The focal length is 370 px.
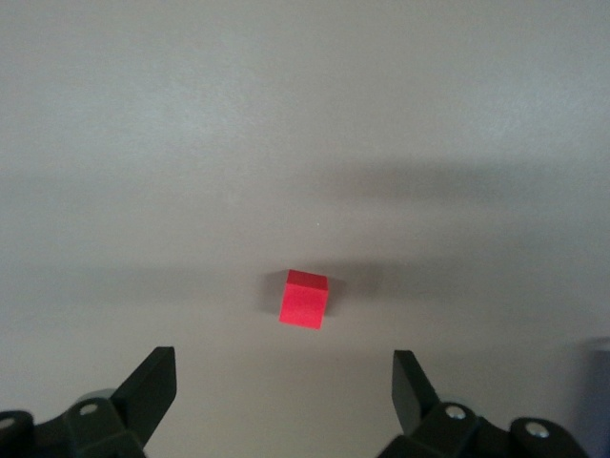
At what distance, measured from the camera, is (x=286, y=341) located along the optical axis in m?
0.339

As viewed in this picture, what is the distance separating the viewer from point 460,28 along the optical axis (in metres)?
0.280

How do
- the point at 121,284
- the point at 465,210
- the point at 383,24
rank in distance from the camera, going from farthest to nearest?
the point at 121,284
the point at 465,210
the point at 383,24

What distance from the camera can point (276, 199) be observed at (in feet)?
1.024

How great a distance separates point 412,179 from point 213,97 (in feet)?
0.572

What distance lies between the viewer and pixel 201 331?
34.0cm

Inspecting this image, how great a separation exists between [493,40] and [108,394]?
18.10 inches

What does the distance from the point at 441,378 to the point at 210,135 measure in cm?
30.0

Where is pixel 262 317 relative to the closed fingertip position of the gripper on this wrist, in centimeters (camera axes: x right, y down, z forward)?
(-3.1, 1.4, 17.1)

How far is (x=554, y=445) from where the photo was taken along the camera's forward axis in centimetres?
9.0

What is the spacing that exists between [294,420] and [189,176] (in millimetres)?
249

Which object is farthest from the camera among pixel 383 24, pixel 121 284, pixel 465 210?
pixel 121 284

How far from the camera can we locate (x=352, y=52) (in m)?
0.286

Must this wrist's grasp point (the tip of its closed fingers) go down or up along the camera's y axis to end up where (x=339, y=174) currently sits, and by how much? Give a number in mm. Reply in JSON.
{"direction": "up", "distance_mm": 111}

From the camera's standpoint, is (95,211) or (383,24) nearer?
(383,24)

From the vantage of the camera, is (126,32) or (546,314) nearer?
(126,32)

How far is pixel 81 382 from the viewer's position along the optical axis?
0.354 m

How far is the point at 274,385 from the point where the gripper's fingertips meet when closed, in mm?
204

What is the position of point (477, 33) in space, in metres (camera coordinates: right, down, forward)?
(0.130, -0.153, 0.281)

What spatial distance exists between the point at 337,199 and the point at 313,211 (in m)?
0.023

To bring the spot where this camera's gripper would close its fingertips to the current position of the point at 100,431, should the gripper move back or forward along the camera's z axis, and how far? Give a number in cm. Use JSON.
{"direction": "back", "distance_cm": 6.9}

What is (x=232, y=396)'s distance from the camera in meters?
0.353

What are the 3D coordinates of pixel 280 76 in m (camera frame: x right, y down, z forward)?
(-0.022, -0.123, 0.291)

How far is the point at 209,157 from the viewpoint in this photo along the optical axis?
30.6 centimetres

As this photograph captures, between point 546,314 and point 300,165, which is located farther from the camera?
point 546,314

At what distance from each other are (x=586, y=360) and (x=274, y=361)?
28.7 cm

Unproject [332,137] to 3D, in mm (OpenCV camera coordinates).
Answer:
(20, -77, 300)
